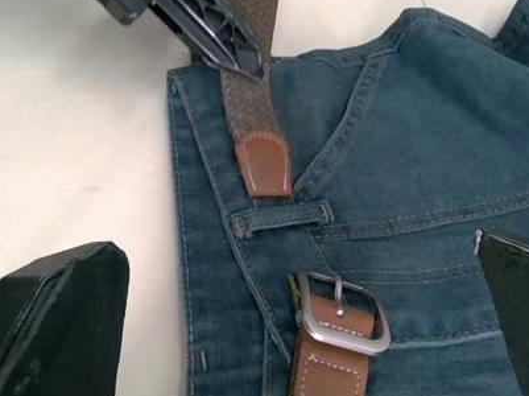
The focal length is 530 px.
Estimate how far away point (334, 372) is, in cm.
21.9
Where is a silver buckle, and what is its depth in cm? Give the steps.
Position in the image: (318, 330)
Edges: (302, 301), (388, 326)
Span in the image = √((388 - 302)² + (326 - 301)²) = 90 px
Physical span ≈ 4.1 cm
Depth = focal length · physical span / span in the image = 530 · 4.1 / 90 = 24.1 cm
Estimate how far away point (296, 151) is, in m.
0.295
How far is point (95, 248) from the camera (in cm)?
8.8
